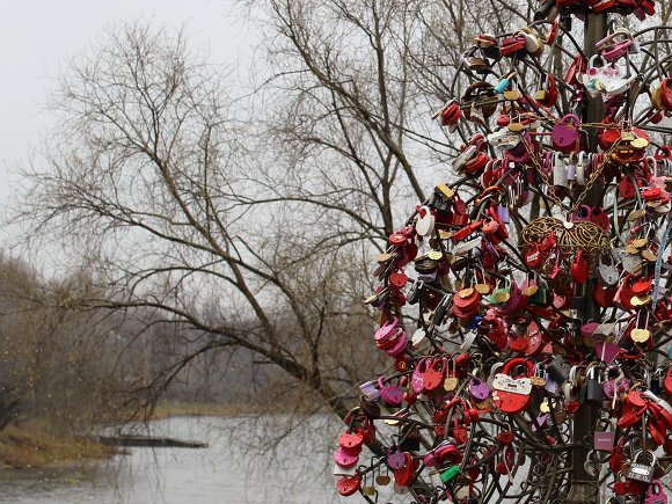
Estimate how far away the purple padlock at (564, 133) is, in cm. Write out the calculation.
Edge pixels: (568, 113), (568, 154)
True size ≈ 17.8 cm
Size in pixels = 154 - 113 = 41 px
Focal length ≈ 1250 px
Depth = focal length × true size / size in pixels = 1250 × 17.8 / 41 = 542.7 cm
